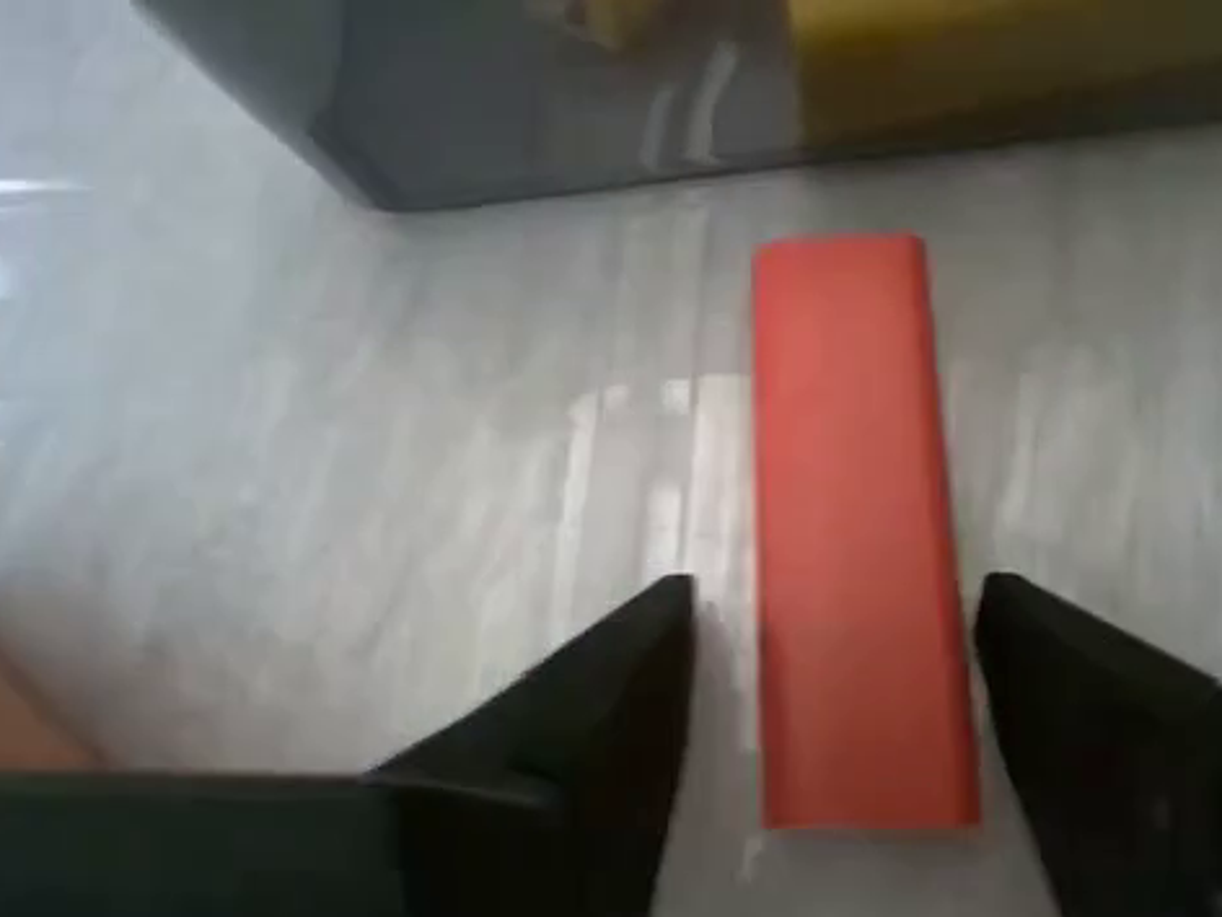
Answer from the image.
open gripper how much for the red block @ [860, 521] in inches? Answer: 0.9 in
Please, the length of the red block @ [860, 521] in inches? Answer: 2.8 in
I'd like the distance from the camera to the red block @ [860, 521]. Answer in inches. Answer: 3.8 in
